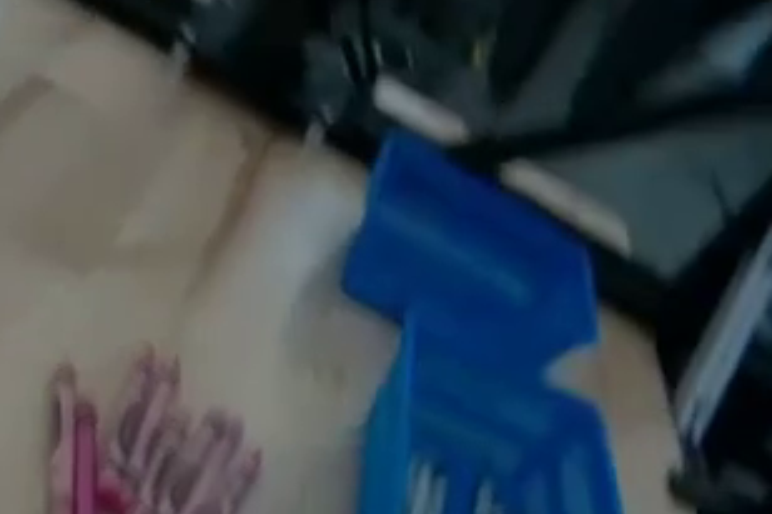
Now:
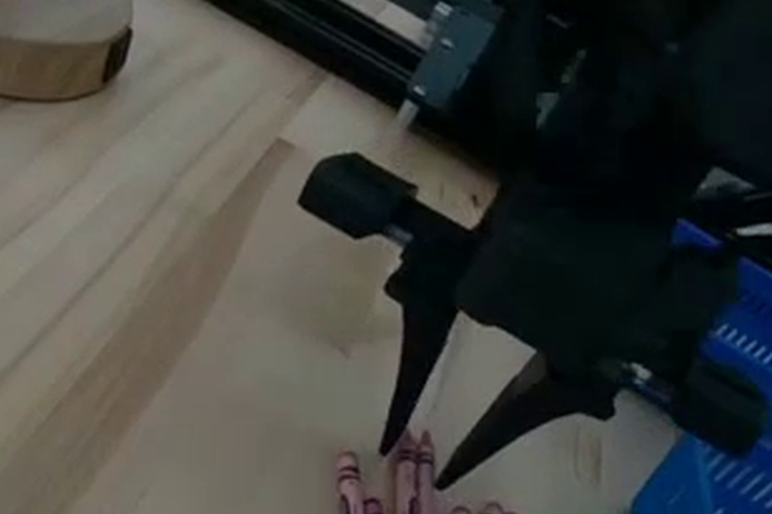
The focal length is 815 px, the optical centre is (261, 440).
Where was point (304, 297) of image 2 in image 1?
[41, 218]
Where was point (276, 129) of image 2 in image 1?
[32, 64]
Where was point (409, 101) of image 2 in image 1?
[179, 39]
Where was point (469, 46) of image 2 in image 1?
out of view
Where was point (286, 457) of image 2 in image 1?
out of view
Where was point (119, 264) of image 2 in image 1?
out of view
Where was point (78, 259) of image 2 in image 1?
out of view
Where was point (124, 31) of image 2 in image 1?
out of view
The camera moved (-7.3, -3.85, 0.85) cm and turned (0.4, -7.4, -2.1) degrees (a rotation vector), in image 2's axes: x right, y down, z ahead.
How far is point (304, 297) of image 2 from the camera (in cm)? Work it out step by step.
Match in image 1: (41, 218)
Lens distortion: small
Without the rotation = (41, 218) rotated by (-0.4, 7.4, 2.1) degrees = (159, 224)
Shift in x = 159 - 304 = -145 px
Pixels from centre = 159 - 261 = -102 px
Depth = (focal length * move right - pixels from centre * move ahead) / shift = (815 * (-7.3) - (-102) * 0.85) / (-145) = (-5949.5 - (-86.7)) / (-145) = -5862.8 / (-145) = 40.4 cm
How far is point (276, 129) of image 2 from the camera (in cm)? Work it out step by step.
Match in image 1: (32, 64)
Lens distortion: small
Without the rotation = (32, 64) rotated by (-0.4, 7.4, 2.1) degrees = (156, 75)
Shift in x = 156 - 276 = -120 px
Pixels from centre = 156 - 261 = -105 px
Depth = (focal length * move right - pixels from centre * move ahead) / shift = (815 * (-7.3) - (-105) * 0.85) / (-120) = (-5949.5 - (-89.25)) / (-120) = -5860.25 / (-120) = 48.8 cm
